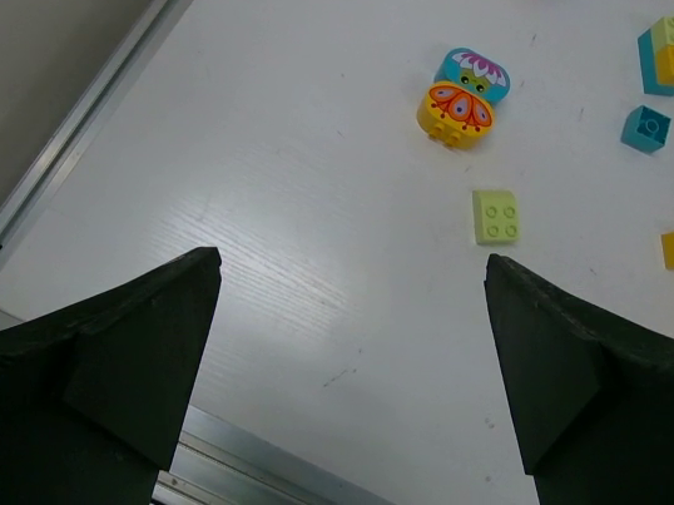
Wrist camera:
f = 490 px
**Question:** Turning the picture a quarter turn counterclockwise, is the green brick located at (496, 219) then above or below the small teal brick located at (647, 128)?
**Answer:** below

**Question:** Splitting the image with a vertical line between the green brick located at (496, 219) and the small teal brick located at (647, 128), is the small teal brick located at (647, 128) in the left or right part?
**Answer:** right

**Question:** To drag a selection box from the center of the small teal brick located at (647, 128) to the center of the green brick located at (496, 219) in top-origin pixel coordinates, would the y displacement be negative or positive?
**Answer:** positive

